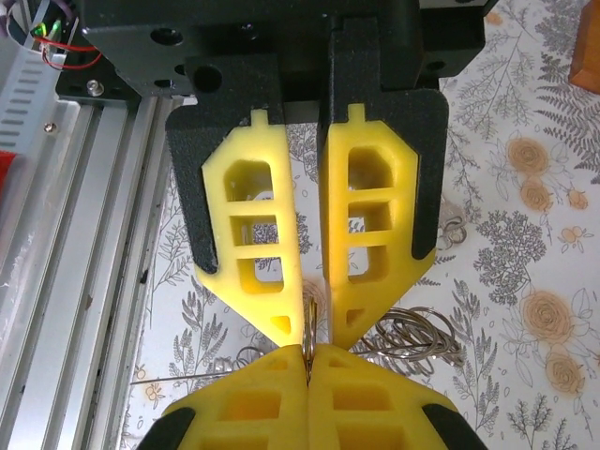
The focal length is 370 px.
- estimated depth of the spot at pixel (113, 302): 27.0 centimeters
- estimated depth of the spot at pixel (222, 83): 8.2 centimeters
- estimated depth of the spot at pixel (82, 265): 27.3 centimeters
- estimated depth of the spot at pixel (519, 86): 36.9 centimeters
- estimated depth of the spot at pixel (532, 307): 28.8 centimeters
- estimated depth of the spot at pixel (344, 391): 7.1 centimeters
